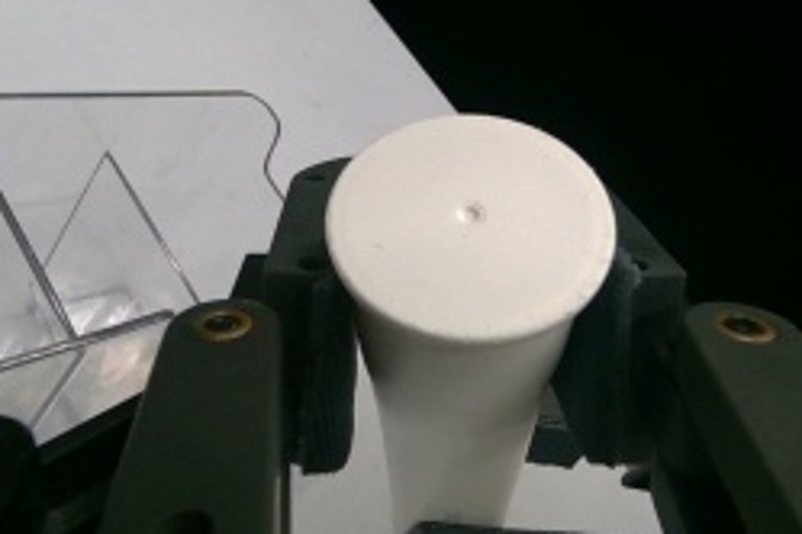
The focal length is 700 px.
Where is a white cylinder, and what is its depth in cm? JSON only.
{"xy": [471, 217], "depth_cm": 8.8}
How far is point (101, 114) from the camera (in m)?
0.17
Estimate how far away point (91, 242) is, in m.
0.22
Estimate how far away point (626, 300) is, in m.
0.09
